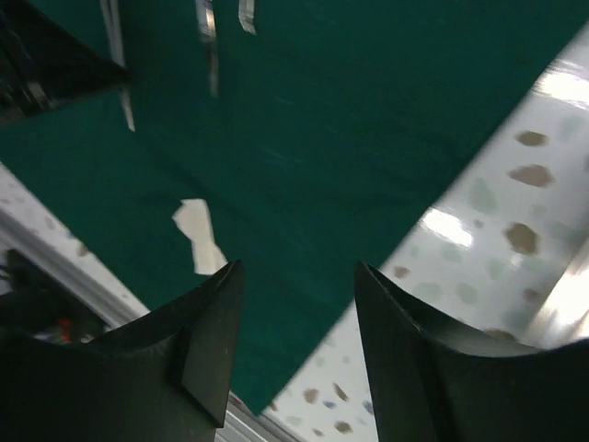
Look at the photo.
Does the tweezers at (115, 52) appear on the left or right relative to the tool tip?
Looks like left.
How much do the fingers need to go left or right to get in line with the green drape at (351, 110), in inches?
1.3 in right, roughly.
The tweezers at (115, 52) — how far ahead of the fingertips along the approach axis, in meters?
0.234 m or so.
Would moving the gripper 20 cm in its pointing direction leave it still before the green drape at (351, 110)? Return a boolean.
false
